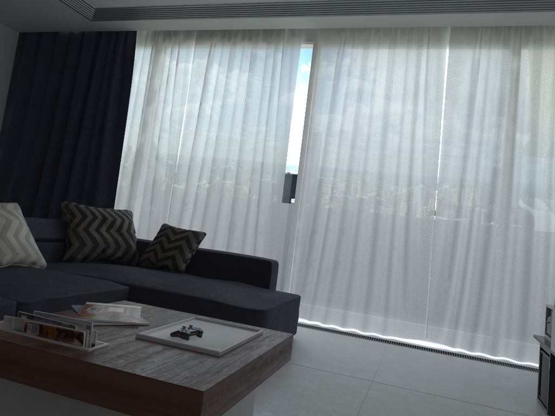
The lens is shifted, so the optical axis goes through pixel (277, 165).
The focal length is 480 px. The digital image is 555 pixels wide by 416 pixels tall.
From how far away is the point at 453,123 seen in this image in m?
3.86

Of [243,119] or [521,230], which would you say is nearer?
[521,230]

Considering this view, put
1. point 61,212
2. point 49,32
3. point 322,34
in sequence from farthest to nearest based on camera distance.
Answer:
1. point 49,32
2. point 61,212
3. point 322,34

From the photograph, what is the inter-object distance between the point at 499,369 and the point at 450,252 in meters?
0.87

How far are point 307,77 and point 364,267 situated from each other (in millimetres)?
1810

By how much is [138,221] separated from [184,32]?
1.95m

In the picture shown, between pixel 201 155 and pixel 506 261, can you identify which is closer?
pixel 506 261

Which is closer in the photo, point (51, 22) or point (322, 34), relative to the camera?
point (322, 34)

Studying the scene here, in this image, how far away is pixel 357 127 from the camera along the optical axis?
4071mm

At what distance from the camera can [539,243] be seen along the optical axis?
11.7 ft

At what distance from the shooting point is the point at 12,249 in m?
2.78

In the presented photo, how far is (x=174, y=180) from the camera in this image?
15.1ft

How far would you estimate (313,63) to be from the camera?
446 centimetres

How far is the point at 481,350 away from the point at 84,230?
10.1 feet

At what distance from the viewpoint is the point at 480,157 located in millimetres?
3761

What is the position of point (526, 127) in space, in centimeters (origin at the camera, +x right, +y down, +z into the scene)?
(193, -29, 372)

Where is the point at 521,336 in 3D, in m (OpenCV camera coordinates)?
(1.76, 1.23, 3.46)

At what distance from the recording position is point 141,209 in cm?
466

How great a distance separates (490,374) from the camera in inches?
120

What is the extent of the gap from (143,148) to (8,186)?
65.3 inches

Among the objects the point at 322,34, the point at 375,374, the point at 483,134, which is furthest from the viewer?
the point at 322,34

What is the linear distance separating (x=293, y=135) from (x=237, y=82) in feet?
2.47

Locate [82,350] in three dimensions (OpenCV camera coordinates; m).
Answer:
(-0.55, 0.52, 1.35)
